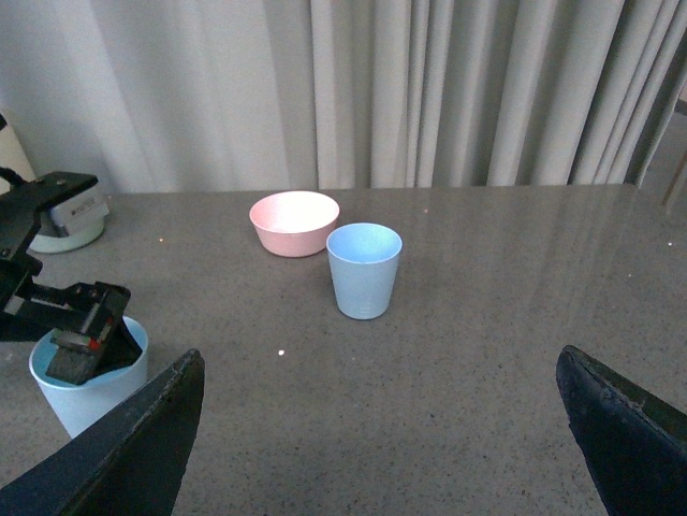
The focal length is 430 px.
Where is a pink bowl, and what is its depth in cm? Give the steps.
Pixel: (294, 223)
Endpoints: (253, 224), (335, 224)
Span in the image = 335 − 253 = 82 px
Real span ≈ 11.2 cm
Depth = focal length × real span / span in the image = 430 × 11.2 / 82 = 58.7 cm
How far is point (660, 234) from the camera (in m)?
0.602
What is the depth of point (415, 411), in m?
0.358
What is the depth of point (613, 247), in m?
0.573
